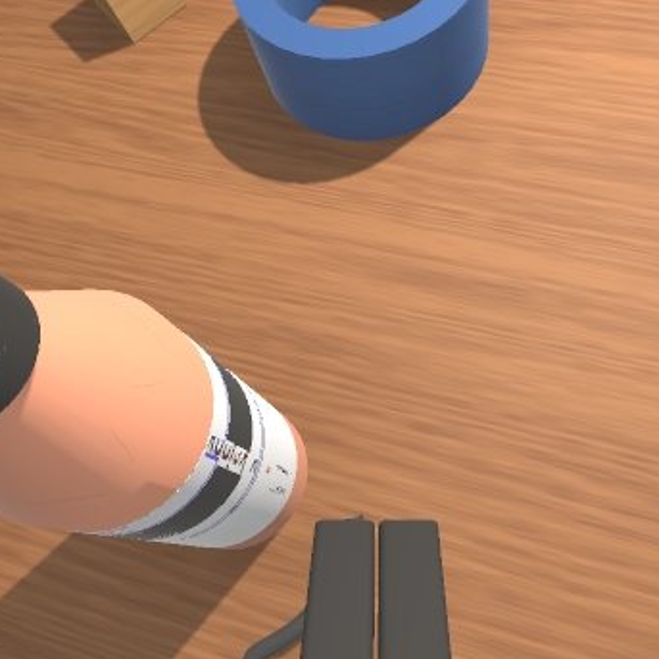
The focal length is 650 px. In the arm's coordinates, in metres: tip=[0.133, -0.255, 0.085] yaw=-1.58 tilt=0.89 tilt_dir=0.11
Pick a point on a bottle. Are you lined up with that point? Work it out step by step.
Bottle: at (58, 402)
Spot straight below the gripper: (420, 565)
Error right in the picture ~ -0.054 m
Error up in the picture ~ 0.026 m
Picture right, in the arm's axes = (cos(yaw), sin(yaw)) = (cos(-1.58), sin(-1.58)) = (-0.009, -1.000)
Picture up, in the arm's axes = (-sin(yaw), cos(yaw)) = (1.000, -0.009)
Move = error right * picture right + error up * picture up = -0.054 * (-0.009, -1.000) + 0.026 * (1.000, -0.009) = (0.026, 0.054) m
New position = tip + move = (0.133, -0.255) + (0.026, 0.054) = (0.159, -0.201) m
Distance to move = sqrt(0.026**2 + 0.054**2) = 0.060 m
Lined up (within 0.02 m)? 0.060 >= 0.02, so no
